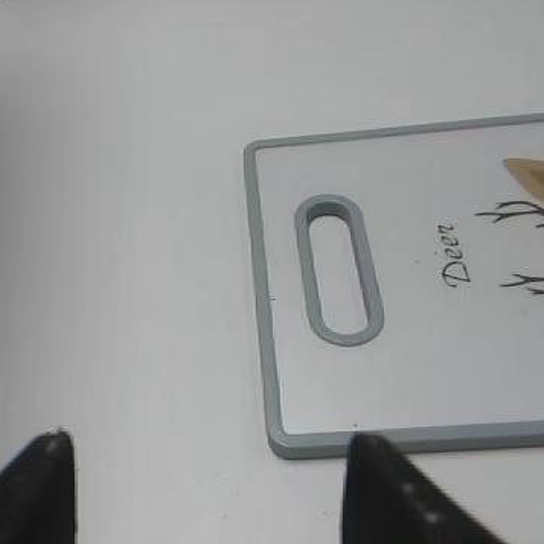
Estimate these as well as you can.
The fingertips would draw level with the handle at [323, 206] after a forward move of 34 cm.
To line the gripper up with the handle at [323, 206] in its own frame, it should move 7 cm right and 4 cm down.
